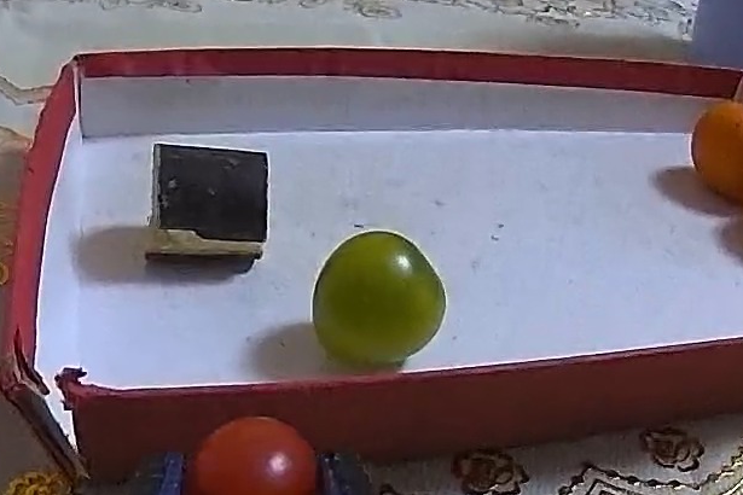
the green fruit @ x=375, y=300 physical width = 3.4 cm
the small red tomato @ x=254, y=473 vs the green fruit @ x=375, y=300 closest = the small red tomato
